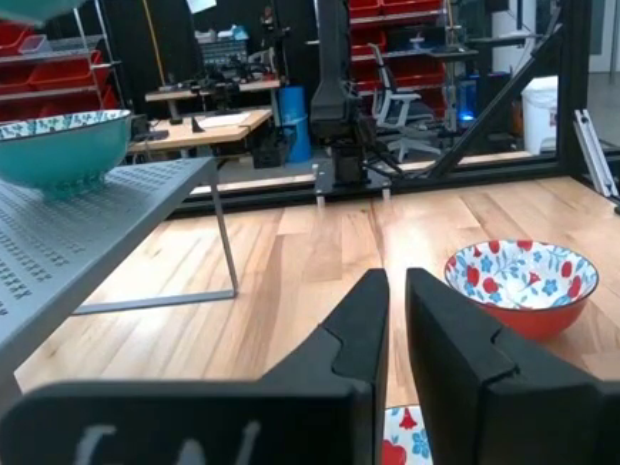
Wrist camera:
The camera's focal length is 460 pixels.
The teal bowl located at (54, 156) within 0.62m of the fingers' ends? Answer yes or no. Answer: yes
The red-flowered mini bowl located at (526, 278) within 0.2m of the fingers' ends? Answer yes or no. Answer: no
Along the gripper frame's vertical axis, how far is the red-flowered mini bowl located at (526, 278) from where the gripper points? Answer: down: 0.147m
